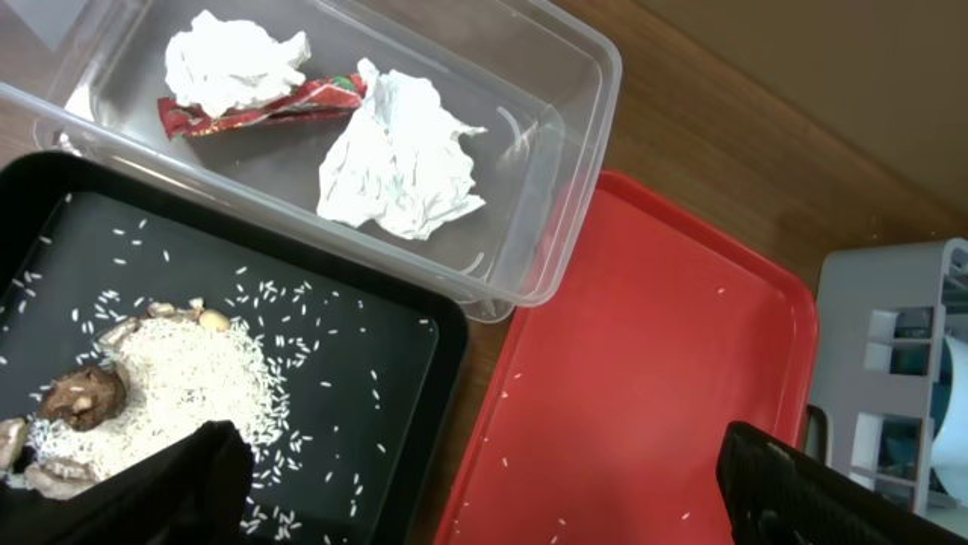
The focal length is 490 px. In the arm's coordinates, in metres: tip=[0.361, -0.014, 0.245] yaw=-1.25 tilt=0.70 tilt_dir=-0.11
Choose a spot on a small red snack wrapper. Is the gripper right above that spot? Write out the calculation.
Small red snack wrapper: at (324, 99)
Spot straight below the gripper: (357, 381)
Gap right in the image: about -0.035 m
Gap up in the image: about 0.184 m
Image right, in the arm's axes = (cos(yaw), sin(yaw)) = (cos(-1.25), sin(-1.25)) = (0.315, -0.949)
Image up, in the arm's axes = (-sin(yaw), cos(yaw)) = (0.949, 0.315)
Move = gap right * image right + gap up * image up = -0.035 * (0.315, -0.949) + 0.184 * (0.949, 0.315) = (0.164, 0.091) m
Goal = tip + move = (0.361, -0.014) + (0.164, 0.091) = (0.525, 0.077) m
Length of the move = sqrt(0.164^2 + 0.091^2) = 0.188 m
Lined up (within 0.02 m)? 0.188 >= 0.02, so no
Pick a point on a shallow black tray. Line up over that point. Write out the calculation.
Shallow black tray: at (401, 326)
Spot straight below the gripper: (357, 381)
Gap right in the image: about 0.028 m
Gap up in the image: about 0.038 m
Image right, in the arm's axes = (cos(yaw), sin(yaw)) = (cos(-1.25), sin(-1.25)) = (0.315, -0.949)
Image up, in the arm's axes = (-sin(yaw), cos(yaw)) = (0.949, 0.315)
Move = gap right * image right + gap up * image up = 0.028 * (0.315, -0.949) + 0.038 * (0.949, 0.315) = (0.045, -0.015) m
Goal = tip + move = (0.361, -0.014) + (0.045, -0.015) = (0.406, -0.029) m
Length of the move = sqrt(0.045^2 + (-0.015)^2) = 0.047 m
Lined up to begin with (within 0.02 m)? 0.047 >= 0.02, so no
